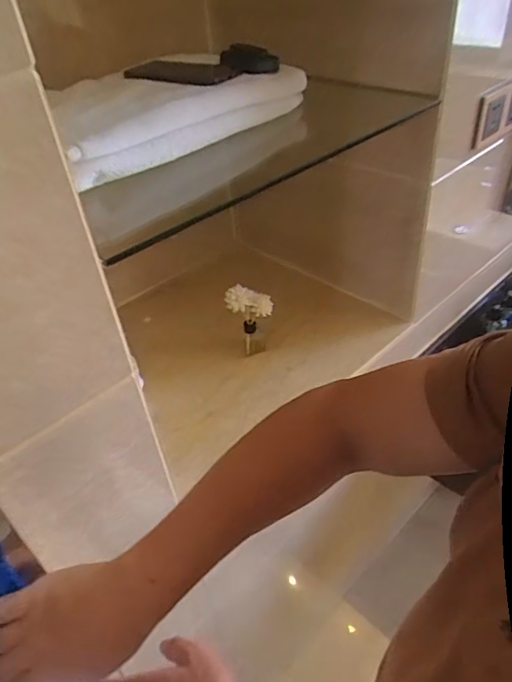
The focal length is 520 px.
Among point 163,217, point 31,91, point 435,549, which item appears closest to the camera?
point 31,91

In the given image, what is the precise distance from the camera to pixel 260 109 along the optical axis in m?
0.737

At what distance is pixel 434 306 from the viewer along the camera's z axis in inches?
54.68

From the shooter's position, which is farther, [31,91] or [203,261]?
[203,261]

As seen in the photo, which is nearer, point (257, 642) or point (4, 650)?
point (4, 650)

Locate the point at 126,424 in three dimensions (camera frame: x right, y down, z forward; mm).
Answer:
(-147, 96, 585)

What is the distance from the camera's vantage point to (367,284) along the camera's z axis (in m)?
1.294

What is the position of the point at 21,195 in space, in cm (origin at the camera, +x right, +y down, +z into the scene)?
(-18.2, -11.3, 40.7)

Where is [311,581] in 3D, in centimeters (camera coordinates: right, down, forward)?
(15.9, 69.2, 147.3)

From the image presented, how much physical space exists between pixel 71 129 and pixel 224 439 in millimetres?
502

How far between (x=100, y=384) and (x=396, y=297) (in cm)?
97.9

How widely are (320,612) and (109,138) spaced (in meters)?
1.356

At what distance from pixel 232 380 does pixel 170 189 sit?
383 millimetres

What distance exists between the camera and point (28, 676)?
41.4cm

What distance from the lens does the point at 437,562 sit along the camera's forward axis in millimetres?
1525

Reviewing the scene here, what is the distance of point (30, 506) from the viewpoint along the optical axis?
53.4 centimetres

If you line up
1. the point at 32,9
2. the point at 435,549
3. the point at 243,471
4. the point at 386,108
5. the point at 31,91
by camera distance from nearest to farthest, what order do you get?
the point at 31,91 < the point at 243,471 < the point at 386,108 < the point at 32,9 < the point at 435,549

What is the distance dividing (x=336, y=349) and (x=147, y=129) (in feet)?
2.491

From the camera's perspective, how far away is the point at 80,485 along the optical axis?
56.9 cm

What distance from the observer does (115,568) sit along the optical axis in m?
0.423

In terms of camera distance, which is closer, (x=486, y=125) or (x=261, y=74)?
(x=261, y=74)

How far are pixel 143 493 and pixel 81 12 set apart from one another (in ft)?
3.043

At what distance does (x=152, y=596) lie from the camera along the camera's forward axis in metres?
0.417
